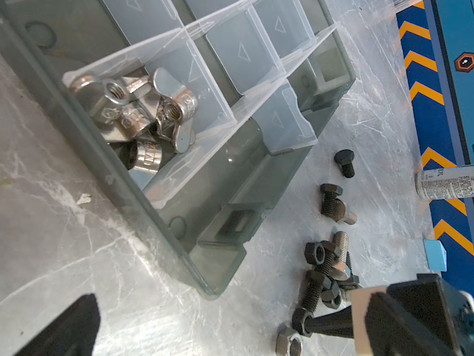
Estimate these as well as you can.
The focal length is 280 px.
Given the grey box @ [47, 3] and the silver wing nuts @ [134, 112], the closer one to the gripper is the silver wing nuts.
